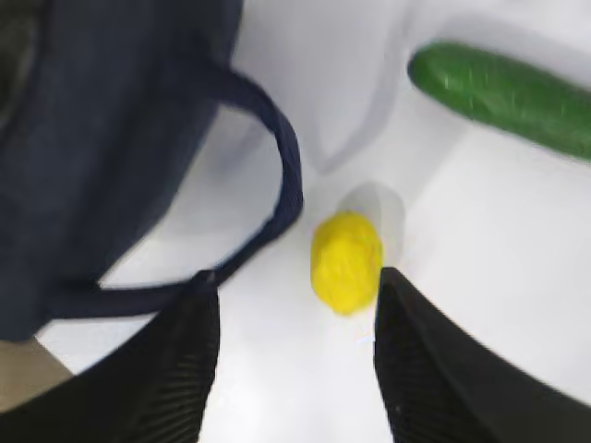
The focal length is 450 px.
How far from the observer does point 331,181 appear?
0.320 metres

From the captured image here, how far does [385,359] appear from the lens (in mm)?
107

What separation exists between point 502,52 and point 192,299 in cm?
25.0

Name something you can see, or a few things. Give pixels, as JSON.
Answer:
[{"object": "lemon", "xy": [347, 260]}]

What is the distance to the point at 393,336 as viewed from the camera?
0.099m

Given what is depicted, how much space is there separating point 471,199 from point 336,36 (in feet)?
0.471

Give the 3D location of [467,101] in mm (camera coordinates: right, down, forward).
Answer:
(89, -55, 240)

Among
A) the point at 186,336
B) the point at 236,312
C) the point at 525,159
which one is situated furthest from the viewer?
the point at 236,312

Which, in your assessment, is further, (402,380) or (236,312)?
(236,312)

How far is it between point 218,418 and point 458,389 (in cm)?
33.8

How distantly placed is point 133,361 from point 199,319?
2.3 centimetres

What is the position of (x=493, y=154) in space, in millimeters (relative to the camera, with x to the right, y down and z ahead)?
(118, -30, 275)

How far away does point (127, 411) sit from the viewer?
0.204 ft

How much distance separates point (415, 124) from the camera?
0.966ft

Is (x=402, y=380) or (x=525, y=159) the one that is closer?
(x=402, y=380)

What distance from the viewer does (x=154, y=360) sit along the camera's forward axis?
0.077 meters

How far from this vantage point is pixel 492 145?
27.5 cm

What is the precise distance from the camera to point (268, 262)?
0.342 m
